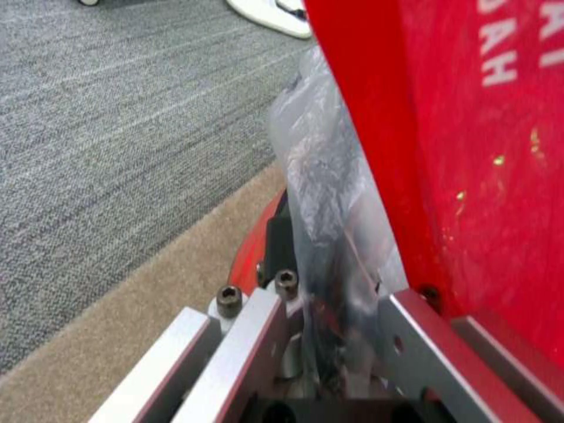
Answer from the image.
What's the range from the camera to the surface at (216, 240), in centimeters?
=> about 42.9 cm
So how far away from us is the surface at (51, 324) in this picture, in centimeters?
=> about 31.5 cm
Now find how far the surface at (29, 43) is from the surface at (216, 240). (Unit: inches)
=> about 16.3 in
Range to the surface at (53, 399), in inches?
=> about 11.3 in
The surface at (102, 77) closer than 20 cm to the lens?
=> no
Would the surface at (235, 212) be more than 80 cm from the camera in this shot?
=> no
